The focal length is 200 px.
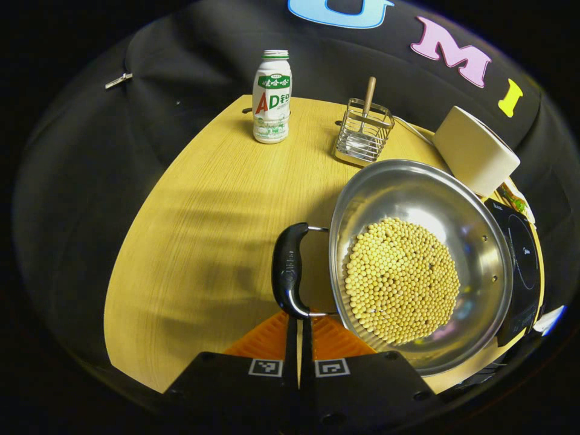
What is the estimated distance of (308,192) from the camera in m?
0.257

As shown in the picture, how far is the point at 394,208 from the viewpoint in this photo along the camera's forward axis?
236 millimetres

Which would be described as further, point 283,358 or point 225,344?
point 225,344

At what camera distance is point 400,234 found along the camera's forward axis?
22.4 centimetres

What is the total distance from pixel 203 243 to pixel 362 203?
18.8 centimetres

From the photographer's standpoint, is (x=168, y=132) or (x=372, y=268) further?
(x=168, y=132)

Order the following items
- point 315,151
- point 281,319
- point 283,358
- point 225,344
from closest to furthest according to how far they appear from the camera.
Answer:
point 283,358, point 281,319, point 225,344, point 315,151

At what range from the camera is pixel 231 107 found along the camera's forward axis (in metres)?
0.402

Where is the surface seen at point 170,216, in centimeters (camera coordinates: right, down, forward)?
(-15.3, -0.2, 21.6)

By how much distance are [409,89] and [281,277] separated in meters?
0.738

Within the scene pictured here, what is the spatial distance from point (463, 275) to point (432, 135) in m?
0.511

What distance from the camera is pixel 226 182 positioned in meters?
0.255

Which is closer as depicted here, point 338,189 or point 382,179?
point 382,179

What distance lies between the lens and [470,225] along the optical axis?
7.84 inches

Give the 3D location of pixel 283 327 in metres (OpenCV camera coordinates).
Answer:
(-0.005, 0.077, 0.104)

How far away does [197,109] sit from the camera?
0.520 m

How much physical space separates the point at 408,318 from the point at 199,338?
0.734ft

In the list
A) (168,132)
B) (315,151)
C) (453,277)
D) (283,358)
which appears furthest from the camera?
(168,132)

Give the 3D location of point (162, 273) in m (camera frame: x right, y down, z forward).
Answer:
(-0.142, 0.068, 0.174)

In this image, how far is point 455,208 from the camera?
212 millimetres

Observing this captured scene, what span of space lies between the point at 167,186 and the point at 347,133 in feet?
0.940

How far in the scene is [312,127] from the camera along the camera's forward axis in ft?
1.183

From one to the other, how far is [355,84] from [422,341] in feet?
2.391
